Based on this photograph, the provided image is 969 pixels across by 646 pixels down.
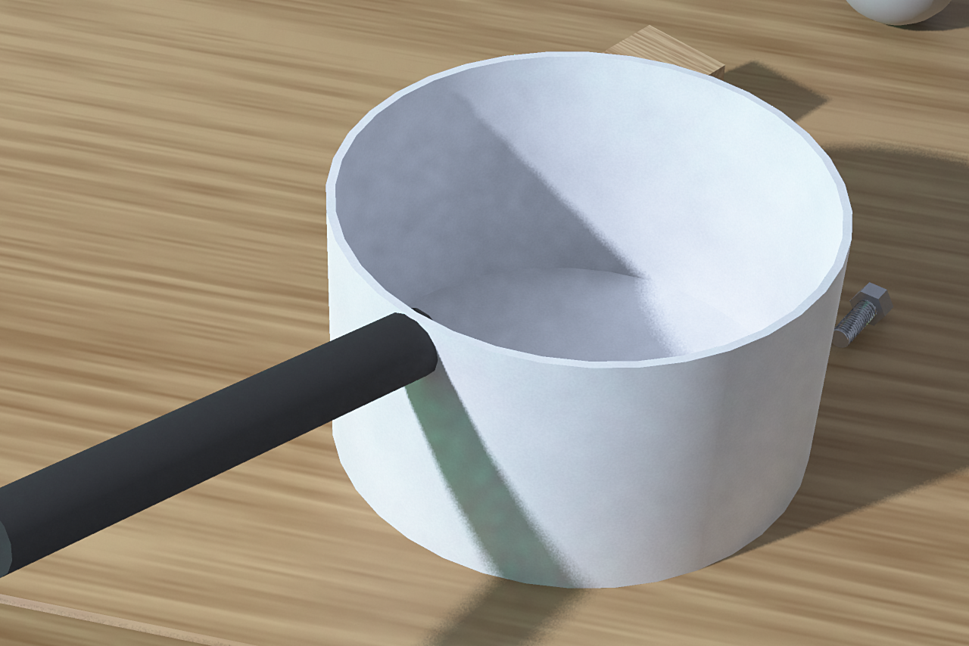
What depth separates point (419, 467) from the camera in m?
0.86

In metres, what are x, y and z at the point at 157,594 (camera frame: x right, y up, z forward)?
(-0.104, -0.086, 0.864)

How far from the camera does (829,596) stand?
87.6 centimetres

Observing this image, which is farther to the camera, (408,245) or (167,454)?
(408,245)

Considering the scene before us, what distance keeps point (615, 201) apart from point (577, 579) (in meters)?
0.17

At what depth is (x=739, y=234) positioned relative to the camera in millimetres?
956

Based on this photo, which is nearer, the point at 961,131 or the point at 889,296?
the point at 889,296

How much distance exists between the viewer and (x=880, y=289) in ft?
3.22

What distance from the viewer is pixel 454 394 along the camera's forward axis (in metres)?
0.83

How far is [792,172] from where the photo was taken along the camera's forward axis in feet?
3.02

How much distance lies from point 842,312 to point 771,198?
7.4 centimetres

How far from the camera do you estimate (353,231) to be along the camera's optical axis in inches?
36.13

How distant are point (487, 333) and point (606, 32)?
0.21 meters

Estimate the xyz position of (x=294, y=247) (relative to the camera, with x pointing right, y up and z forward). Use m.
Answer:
(-0.070, 0.028, 1.005)

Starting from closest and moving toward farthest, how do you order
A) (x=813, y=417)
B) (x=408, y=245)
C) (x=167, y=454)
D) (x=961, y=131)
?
(x=167, y=454) < (x=813, y=417) < (x=408, y=245) < (x=961, y=131)

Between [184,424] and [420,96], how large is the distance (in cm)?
20.7

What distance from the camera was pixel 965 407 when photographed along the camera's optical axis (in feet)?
3.12
